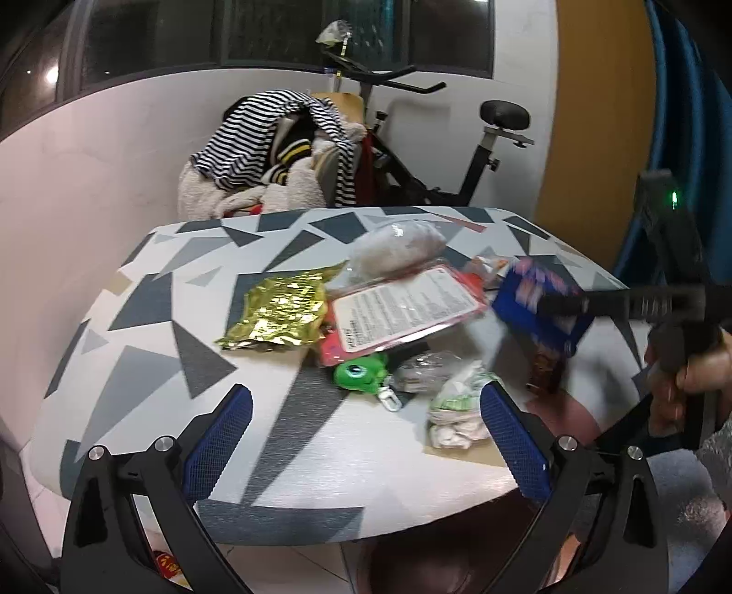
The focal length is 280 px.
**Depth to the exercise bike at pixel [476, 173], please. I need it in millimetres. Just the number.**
951

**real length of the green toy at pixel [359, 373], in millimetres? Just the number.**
44

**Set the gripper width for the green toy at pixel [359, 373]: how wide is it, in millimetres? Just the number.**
29

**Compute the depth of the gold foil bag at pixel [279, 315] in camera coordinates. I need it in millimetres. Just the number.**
253

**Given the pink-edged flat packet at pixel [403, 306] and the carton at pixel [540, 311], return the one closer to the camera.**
carton

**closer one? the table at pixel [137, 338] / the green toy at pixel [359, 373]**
green toy

